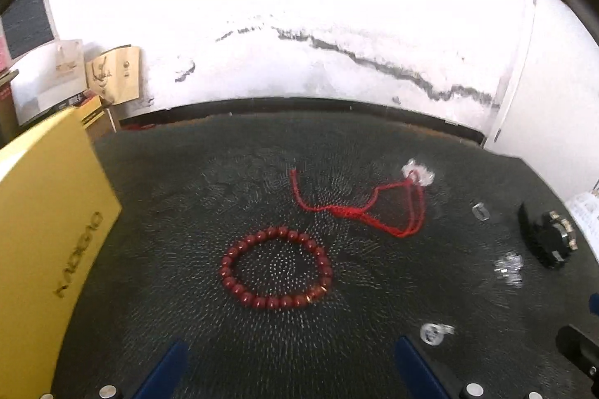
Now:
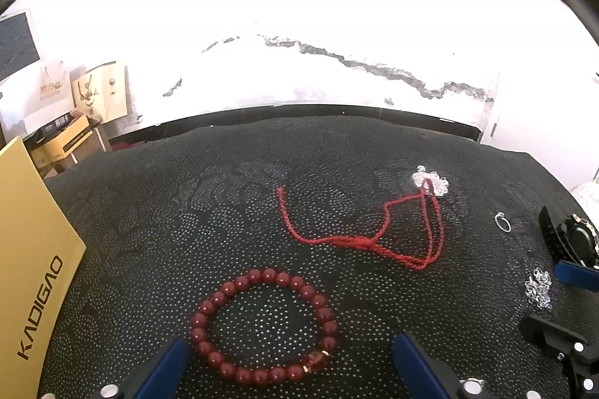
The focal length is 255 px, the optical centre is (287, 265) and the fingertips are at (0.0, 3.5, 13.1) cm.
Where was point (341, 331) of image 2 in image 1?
[335, 276]
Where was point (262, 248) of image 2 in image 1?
[276, 213]
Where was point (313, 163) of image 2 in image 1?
[319, 152]
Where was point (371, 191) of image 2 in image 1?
[366, 178]
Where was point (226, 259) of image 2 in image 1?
[247, 220]
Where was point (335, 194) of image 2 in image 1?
[336, 178]
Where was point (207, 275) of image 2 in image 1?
[232, 231]
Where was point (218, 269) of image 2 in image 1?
[241, 227]
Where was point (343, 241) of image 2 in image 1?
[339, 210]
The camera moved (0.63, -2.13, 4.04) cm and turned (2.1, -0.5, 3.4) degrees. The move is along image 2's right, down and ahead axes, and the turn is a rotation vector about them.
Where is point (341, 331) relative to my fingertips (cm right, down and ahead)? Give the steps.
Match in image 1: (335, 276)
Lens distortion: small
Without the rotation = (335, 276) rotated by (-2.1, 0.5, -3.4) degrees = (338, 282)
Shift in y = 282 - 331 = -49 px
Pixels from centre = 282 - 265 = 17 px
Depth = (focal length × move down - pixels from centre × move ahead) / shift = (255 × (-2.13) - 17 × 4.04) / (-49) = (-543.15 - 68.68) / (-49) = -611.83 / (-49) = 12.5 cm
Right of the camera = (x - centre x) × depth / focal length = (341 - 287) × 12.5 / 255 = 2.6 cm
Down from the camera = (y - centre y) × depth / focal length = (331 - 265) × 12.5 / 255 = 3.2 cm
From the fingertips = (right, down, depth) - fingertips = (2.6, 3.2, 12.5) - (0.0, 3.5, 13.1) = (2.6, -0.3, -0.6) cm
Would the fingertips close on that exact spot? maybe
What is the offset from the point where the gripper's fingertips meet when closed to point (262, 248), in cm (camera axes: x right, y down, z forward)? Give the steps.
Match in image 1: (276, 213)
Lens distortion: small
Without the rotation = (276, 213) rotated by (-2.1, 0.5, -3.4) degrees = (276, 223)
Shift in y = 223 - 248 = -25 px
Pixels from centre = 223 - 265 = -42 px
Depth = (focal length × move down - pixels from centre × move ahead) / shift = (255 × (-2.13) - (-42) × 4.04) / (-25) = (-543.15 - (-169.68)) / (-25) = -373.47 / (-25) = 14.9 cm
Right of the camera = (x - centre x) × depth / focal length = (262 - 287) × 14.9 / 255 = -1.5 cm
Down from the camera = (y - centre y) × depth / focal length = (248 - 265) × 14.9 / 255 = -1.0 cm
From the fingertips = (right, down, depth) - fingertips = (-1.5, -1.0, 14.9) - (0.0, 3.5, 13.1) = (-1.5, -4.5, 1.8) cm
Would the fingertips close on that exact spot? no
